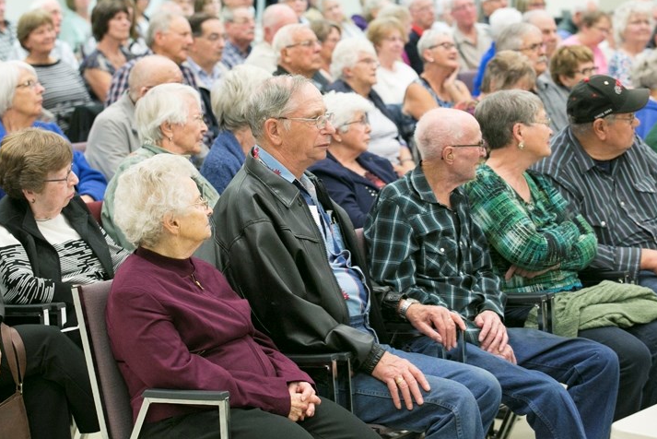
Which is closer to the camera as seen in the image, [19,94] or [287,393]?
[287,393]

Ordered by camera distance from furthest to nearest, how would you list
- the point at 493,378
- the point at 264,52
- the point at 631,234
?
1. the point at 264,52
2. the point at 631,234
3. the point at 493,378

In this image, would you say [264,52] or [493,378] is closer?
[493,378]

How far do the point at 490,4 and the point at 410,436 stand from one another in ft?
27.5

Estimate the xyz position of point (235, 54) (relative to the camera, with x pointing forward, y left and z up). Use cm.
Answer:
(740, 66, 117)

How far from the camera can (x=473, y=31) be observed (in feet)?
29.6

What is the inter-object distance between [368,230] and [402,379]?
657 mm

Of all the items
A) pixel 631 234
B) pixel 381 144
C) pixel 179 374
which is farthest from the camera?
pixel 381 144

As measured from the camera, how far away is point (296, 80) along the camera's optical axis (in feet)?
10.1

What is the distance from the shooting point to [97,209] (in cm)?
363

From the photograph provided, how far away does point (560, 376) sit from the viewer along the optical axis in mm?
3282

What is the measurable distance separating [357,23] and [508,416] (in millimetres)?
6738

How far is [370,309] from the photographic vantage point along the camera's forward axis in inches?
122

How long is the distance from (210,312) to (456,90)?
14.2 ft

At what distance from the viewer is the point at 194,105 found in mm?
3846

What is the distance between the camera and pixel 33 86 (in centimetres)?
408

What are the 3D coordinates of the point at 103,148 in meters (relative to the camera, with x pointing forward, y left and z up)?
(4.56, 0.99, 0.31)

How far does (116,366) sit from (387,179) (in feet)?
7.62

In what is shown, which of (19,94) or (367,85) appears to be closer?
(19,94)

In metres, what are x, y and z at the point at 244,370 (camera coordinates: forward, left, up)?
(2.55, 0.20, -0.37)

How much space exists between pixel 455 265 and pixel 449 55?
131 inches

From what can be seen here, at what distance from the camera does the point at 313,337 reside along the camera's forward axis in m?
2.77

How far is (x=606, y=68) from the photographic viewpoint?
319 inches
